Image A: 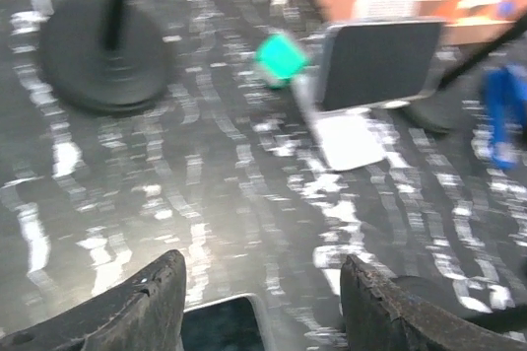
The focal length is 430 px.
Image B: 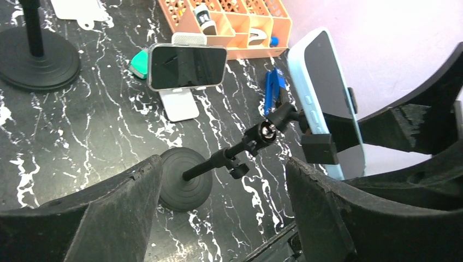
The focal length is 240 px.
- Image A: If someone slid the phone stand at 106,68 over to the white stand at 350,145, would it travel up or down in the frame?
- Down
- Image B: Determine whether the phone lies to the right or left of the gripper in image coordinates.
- Left
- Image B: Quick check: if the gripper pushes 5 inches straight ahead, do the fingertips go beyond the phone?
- No
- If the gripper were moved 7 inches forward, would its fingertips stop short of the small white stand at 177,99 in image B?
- Yes
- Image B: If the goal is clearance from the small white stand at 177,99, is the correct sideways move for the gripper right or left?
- Right
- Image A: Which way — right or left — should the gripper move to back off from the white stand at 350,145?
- Left
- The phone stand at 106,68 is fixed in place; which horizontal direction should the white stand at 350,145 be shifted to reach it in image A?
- Left
